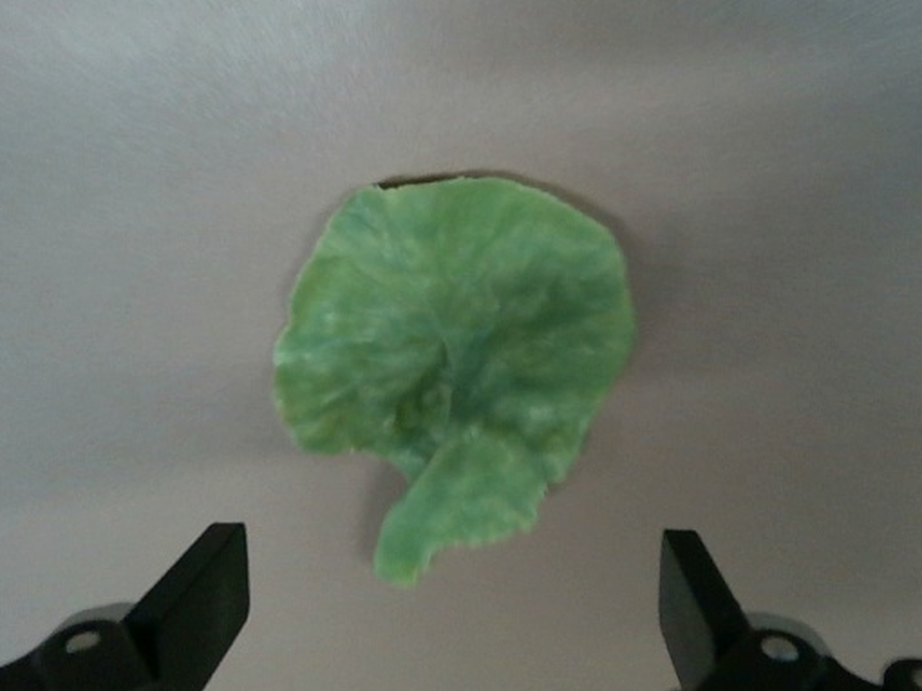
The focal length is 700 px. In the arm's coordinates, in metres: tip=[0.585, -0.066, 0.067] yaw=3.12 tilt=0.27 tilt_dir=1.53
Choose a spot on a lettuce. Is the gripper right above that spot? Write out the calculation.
Lettuce: pixel (454, 355)
Spot straight below the gripper: (468, 414)
Offset right in the image ≈ -0.004 m
Offset up in the image ≈ 0.021 m
Image right, in the arm's axes = (cos(yaw), sin(yaw)) = (cos(3.12), sin(3.12)) = (-1.000, 0.022)
Image up, in the arm's axes = (-sin(yaw), cos(yaw)) = (-0.022, -1.000)
Move = offset right × image right + offset up × image up = -0.004 × (-1.000, 0.022) + 0.021 × (-0.022, -1.000) = (0.004, -0.021) m
Goal = tip + move = (0.585, -0.066) + (0.004, -0.021) = (0.589, -0.087) m
Distance to move = √(0.004² + (-0.021)²) = 0.021 m
Lined up (within 0.02 m)? 0.021 ≥ 0.02, so no
